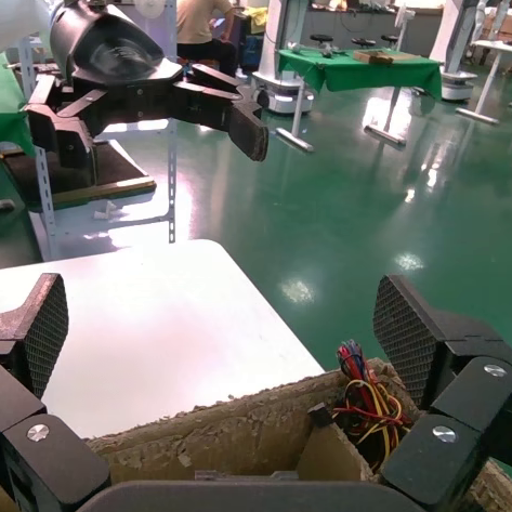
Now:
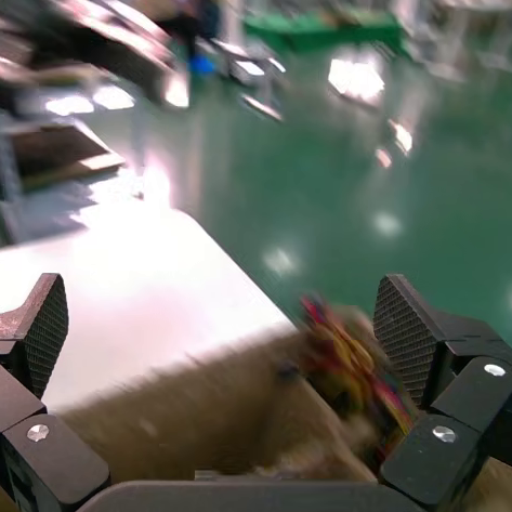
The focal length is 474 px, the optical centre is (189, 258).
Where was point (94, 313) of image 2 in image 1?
[122, 332]
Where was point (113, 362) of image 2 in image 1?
[138, 383]
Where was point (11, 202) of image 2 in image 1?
[43, 214]
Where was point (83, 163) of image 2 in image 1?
[116, 182]
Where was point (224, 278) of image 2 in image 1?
[250, 308]
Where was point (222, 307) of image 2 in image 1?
[247, 337]
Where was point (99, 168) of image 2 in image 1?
[129, 187]
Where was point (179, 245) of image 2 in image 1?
[207, 271]
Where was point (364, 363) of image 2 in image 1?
[394, 410]
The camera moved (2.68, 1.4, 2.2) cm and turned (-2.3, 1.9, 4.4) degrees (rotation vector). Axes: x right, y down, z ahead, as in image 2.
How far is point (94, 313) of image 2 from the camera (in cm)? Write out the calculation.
In image 1: (122, 332)
Lens distortion: small
Corrected for the turn = (122, 332) rotated by (2.3, -1.9, -4.4) degrees = (111, 318)
Disparity in x = 111 - 94 = 17 px
Pixels from centre = 111 - 189 = -78 px
Depth = (focal length * move right - pixels from centre * move ahead) / disparity = (474 * 2.68 - (-78) * 2.2) / 17 = (1270.32 - (-171.6)) / 17 = 1441.92 / 17 = 84.8 cm
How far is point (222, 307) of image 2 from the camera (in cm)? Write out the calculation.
In image 1: (247, 337)
Lens distortion: small
Corrected for the turn = (247, 337) rotated by (2.3, -1.9, -4.4) degrees = (236, 313)
Disparity in x = 236 - 222 = 14 px
Pixels from centre = 236 - 189 = 47 px
Depth = (focal length * move right - pixels from centre * move ahead) / disparity = (474 * 2.68 - 47 * 2.2) / 14 = (1270.32 - 103.4) / 14 = 1166.92 / 14 = 83.4 cm
